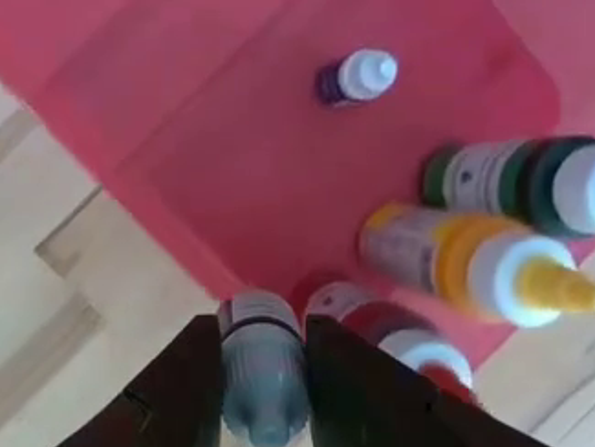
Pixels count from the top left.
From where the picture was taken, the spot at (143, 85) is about 24 cm away.
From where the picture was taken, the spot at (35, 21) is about 22 cm away.
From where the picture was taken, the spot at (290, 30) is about 25 cm away.
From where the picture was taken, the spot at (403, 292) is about 28 cm away.
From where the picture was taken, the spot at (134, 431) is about 6 cm away.
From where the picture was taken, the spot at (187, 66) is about 24 cm away.
